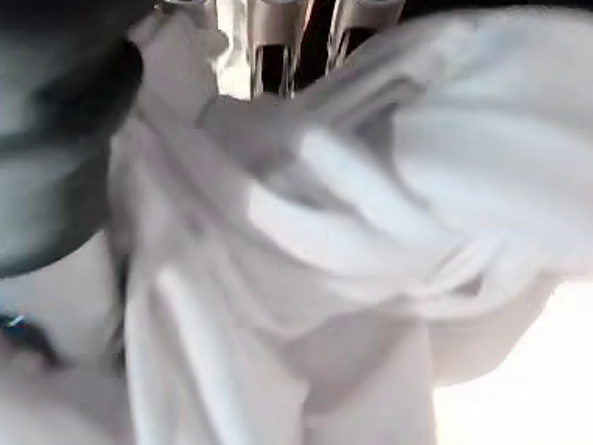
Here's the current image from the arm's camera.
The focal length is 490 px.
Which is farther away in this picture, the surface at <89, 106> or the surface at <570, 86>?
The surface at <570, 86>.
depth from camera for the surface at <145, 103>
9.1 centimetres.
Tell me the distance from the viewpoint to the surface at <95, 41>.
5.9 centimetres.
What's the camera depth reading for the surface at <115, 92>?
6.7 centimetres.
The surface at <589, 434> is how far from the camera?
41.1 centimetres.
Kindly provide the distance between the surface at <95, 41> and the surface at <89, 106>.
1.0 centimetres.
